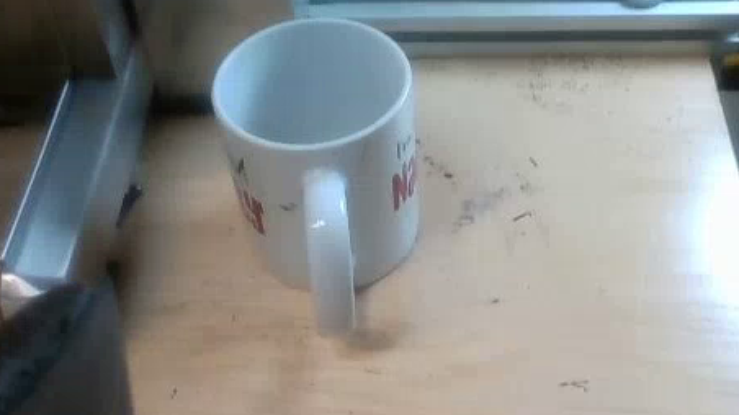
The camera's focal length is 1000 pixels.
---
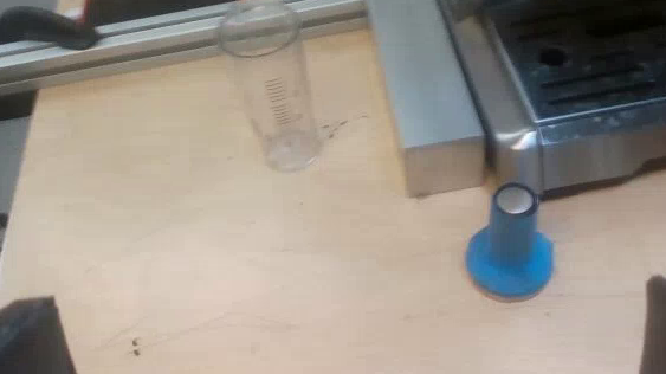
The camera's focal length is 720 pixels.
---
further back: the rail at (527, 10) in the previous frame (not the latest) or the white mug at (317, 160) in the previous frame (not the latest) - The rail.
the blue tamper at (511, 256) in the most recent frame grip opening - 4.7 centimeters.
